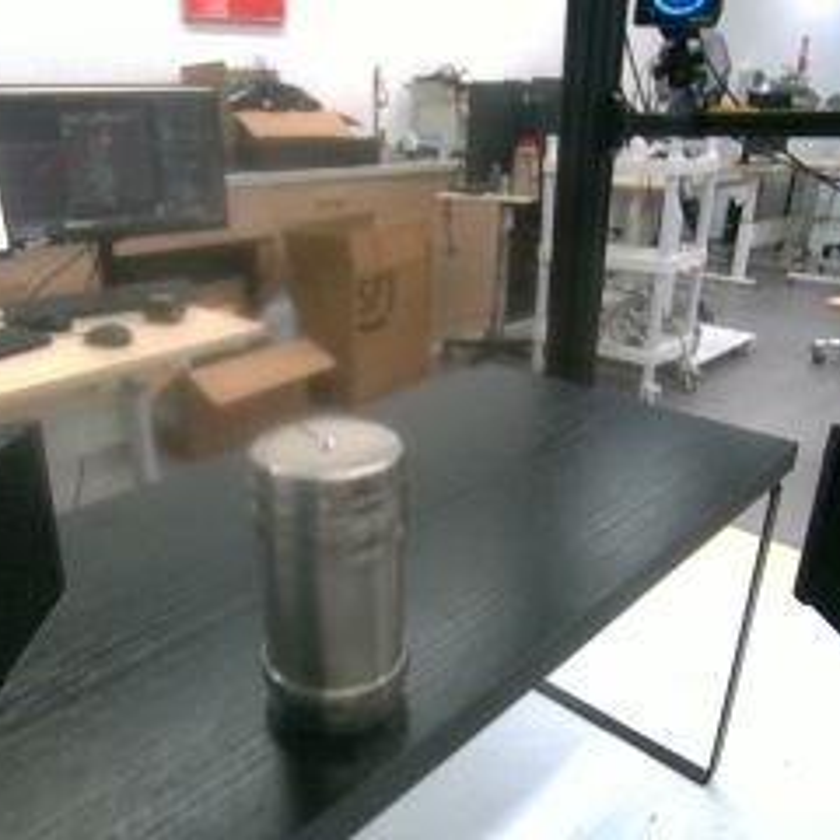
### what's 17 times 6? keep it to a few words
it's 102

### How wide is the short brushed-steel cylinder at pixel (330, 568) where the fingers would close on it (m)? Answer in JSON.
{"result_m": 0.04}

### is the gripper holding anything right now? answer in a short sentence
no, the gripper is open and isn't holding anything.

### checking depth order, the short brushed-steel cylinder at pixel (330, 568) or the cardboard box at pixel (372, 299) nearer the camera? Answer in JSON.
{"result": "short brushed-steel cylinder"}

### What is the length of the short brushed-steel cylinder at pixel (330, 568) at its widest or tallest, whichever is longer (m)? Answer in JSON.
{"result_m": 0.09}

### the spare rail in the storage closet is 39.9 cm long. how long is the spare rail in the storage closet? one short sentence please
the spare rail is 39.9 cm long.

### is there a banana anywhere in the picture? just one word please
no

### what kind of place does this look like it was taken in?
it looks like a lab or workshop with desks, a monitor and carts.

